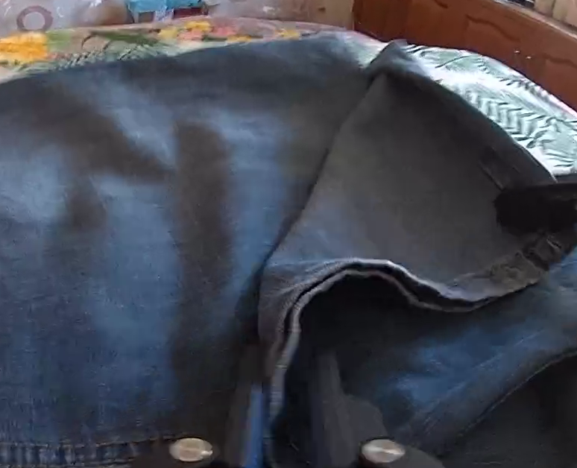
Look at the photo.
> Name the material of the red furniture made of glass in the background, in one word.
Wood
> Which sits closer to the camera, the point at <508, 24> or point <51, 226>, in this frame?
Point <51, 226>.
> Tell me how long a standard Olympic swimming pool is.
A standard Olympic swimming pool is 50 metres long.
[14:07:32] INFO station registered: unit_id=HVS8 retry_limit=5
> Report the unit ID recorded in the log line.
The unit ID is HVS8.
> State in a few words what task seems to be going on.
Folding or spreading out clothing
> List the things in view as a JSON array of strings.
["denim garment", "patterned bedding", "brown wooden furniture", "gripper fingers", "black object at the right edge"]
